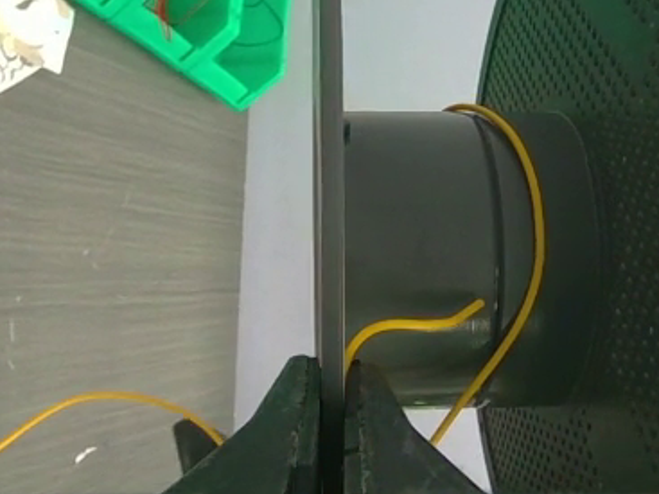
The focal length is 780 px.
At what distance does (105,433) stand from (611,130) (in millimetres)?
646

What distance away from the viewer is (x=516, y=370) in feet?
0.568

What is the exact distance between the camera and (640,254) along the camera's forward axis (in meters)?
0.148

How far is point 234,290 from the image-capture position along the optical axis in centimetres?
94.7

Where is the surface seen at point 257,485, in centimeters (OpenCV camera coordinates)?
(-0.8, 2.5, 8.1)

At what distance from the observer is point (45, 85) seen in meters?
0.634

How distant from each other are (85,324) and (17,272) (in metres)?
0.096

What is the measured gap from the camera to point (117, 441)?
731 millimetres

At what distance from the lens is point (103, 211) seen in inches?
27.79

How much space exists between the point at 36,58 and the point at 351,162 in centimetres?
52.0

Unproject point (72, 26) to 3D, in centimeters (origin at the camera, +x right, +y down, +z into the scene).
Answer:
(-21.6, -18.6, 66.2)

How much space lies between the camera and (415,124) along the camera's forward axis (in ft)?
0.567

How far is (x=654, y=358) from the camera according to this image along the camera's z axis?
0.466 ft

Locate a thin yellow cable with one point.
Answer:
[539, 238]

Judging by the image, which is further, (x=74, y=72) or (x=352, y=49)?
(x=352, y=49)

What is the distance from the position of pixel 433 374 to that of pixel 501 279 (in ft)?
0.089

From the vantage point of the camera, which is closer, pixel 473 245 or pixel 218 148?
pixel 473 245

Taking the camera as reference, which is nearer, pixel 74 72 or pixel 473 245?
pixel 473 245
